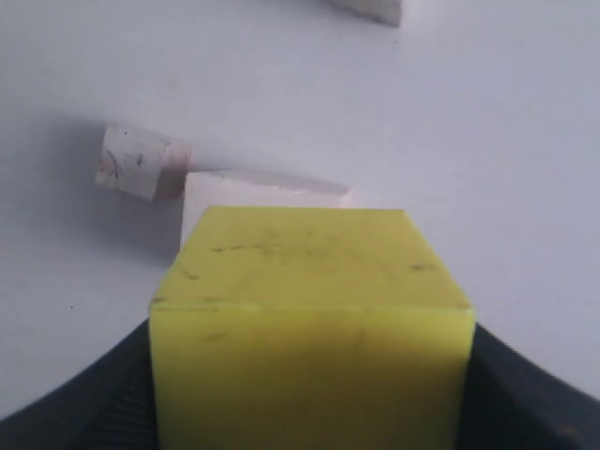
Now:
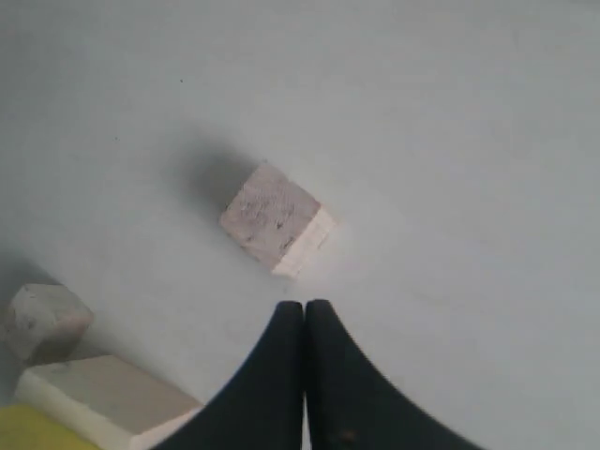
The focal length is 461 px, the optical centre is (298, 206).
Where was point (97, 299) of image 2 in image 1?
[187, 126]
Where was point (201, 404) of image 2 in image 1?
[345, 184]
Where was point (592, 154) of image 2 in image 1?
out of view
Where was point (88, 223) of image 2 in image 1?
[138, 49]
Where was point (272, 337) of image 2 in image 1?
on the gripper
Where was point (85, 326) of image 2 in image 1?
[187, 156]
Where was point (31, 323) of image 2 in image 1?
[139, 159]
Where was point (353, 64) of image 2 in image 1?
out of view
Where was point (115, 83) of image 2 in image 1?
out of view
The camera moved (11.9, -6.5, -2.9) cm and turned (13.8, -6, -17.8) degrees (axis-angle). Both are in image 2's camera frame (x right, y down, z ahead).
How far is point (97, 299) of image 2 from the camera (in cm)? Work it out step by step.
Same point in image 1: (187, 126)
Lens distortion: small
Without the rotation = (187, 126) rotated by (-13.8, 6, 17.8) degrees = (250, 215)
Disparity in x = 250 - 97 = 153 px
Pixels from centre = 250 - 298 = -48 px
Depth = (focal length * move right - pixels from centre * move ahead) / disparity = (461 * 11.9 - (-48) * (-2.9)) / 153 = (5485.9 - 139.2) / 153 = 5346.7 / 153 = 34.9 cm
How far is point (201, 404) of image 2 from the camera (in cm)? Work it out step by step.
Same point in image 1: (345, 184)
Lens distortion: small
Without the rotation = (345, 184) rotated by (-13.8, 6, 17.8) degrees = (383, 319)
Disparity in x = 383 - 201 = 182 px
Pixels from centre = 383 - 298 = 85 px
Depth = (focal length * move right - pixels from centre * move ahead) / disparity = (461 * 11.9 - 85 * (-2.9)) / 182 = (5485.9 - (-246.5)) / 182 = 5732.4 / 182 = 31.5 cm
